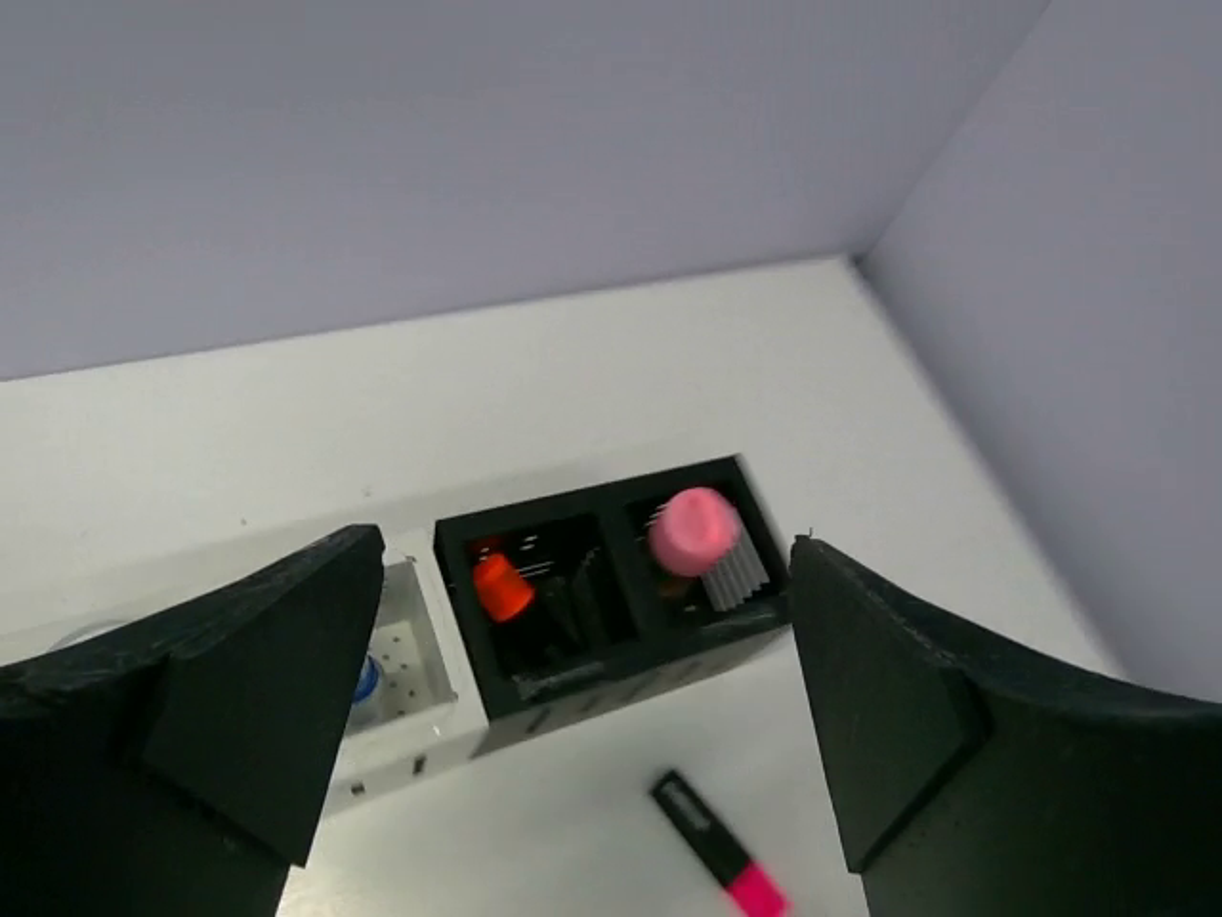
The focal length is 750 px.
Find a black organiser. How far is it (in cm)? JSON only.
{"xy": [642, 644], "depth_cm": 38.4}
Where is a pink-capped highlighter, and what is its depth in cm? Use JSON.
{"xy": [745, 879], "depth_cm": 44.7}
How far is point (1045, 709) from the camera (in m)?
0.06
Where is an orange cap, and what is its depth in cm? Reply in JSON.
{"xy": [503, 591], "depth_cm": 41.3}
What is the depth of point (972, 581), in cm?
61.5
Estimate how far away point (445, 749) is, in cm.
36.3
